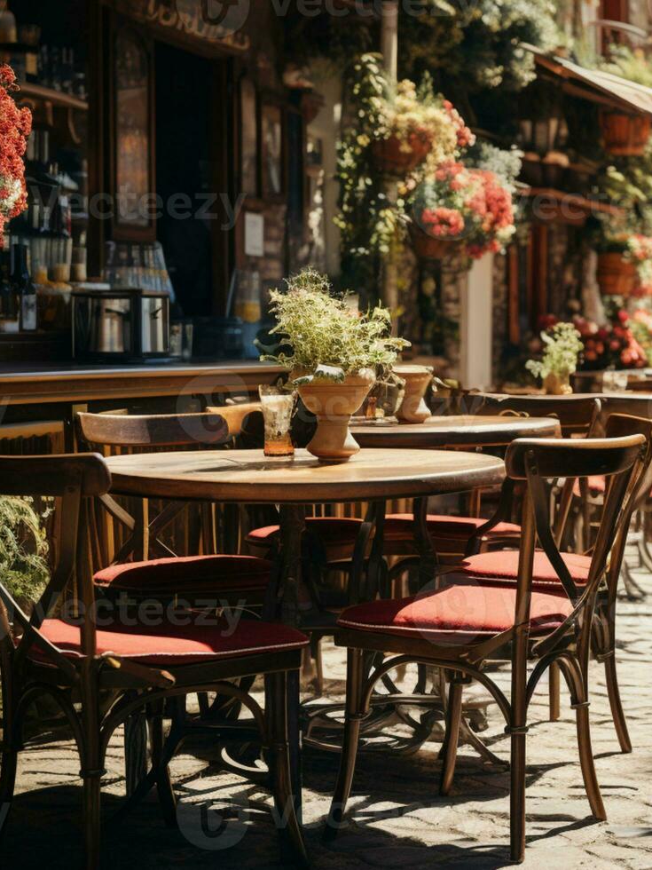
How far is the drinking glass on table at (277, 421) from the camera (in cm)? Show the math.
Edge pixels: (273, 386), (273, 457)
Actual span ≈ 21.0 cm
Apparent span = 457 - 386 = 71 px
Focal length ≈ 1440 px
Distance from the camera = focal length × actual span / apparent span = 1440 × 21.0 / 71 = 425.9 cm
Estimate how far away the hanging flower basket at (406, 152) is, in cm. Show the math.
Edge pixels: (374, 147), (432, 147)
Actual span ≈ 34.2 cm
Apparent span = 432 - 374 = 58 px
Distance from the camera = focal length × actual span / apparent span = 1440 × 34.2 / 58 = 849.1 cm
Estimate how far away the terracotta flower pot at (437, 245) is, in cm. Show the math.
Edge pixels: (409, 235), (456, 253)
Actual span ≈ 30.9 cm
Apparent span = √((456 - 409)² + (253 - 235)²) = 50 px
Distance from the camera = focal length × actual span / apparent span = 1440 × 30.9 / 50 = 889.9 cm
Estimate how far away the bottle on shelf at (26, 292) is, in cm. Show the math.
Edge pixels: (18, 242), (32, 331)
Actual span ≈ 37.6 cm
Apparent span = √((32 - 18)² + (331 - 242)²) = 90 px
Distance from the camera = focal length × actual span / apparent span = 1440 × 37.6 / 90 = 601.6 cm
